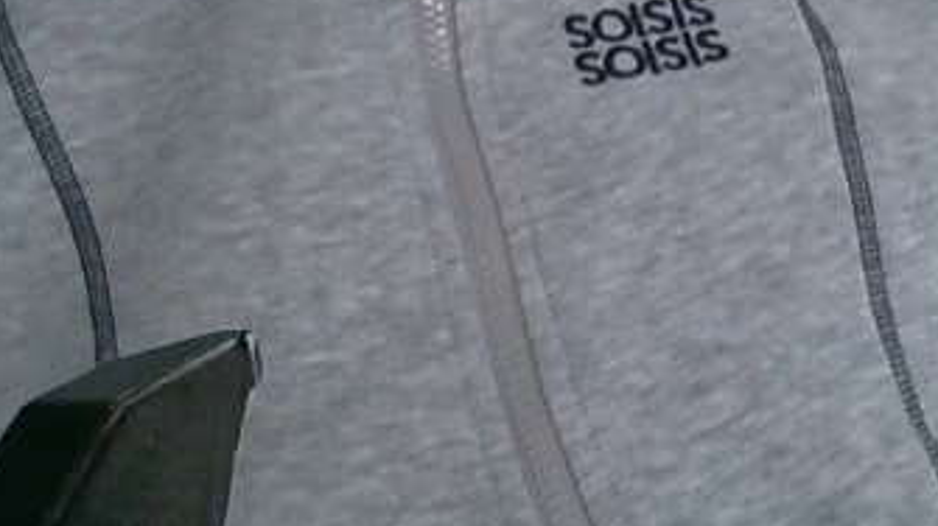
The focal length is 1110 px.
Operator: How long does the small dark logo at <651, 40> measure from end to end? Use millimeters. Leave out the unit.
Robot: 40
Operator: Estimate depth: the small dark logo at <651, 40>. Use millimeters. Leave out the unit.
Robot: 287
